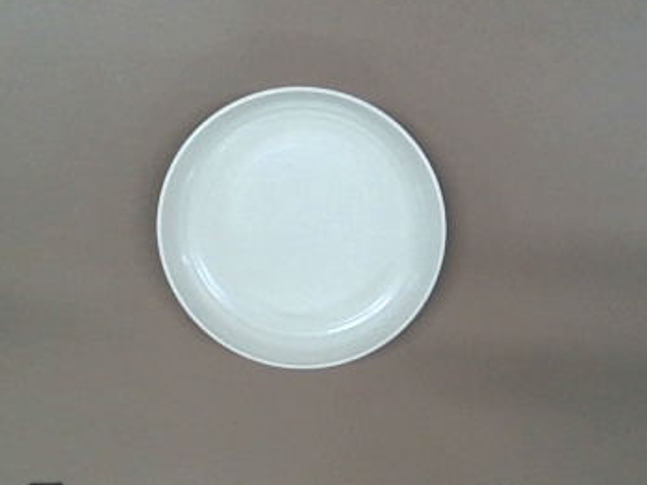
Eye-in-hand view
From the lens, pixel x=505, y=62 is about 48 cm away.
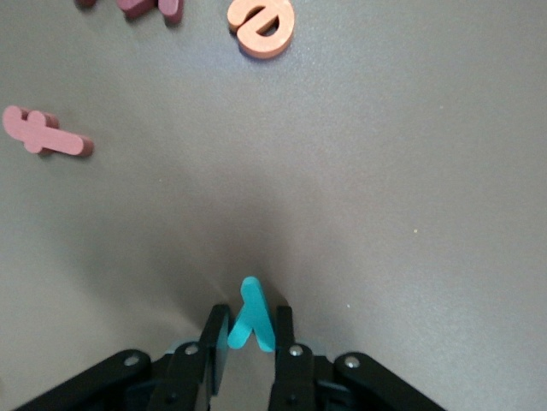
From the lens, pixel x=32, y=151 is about 14 cm away.
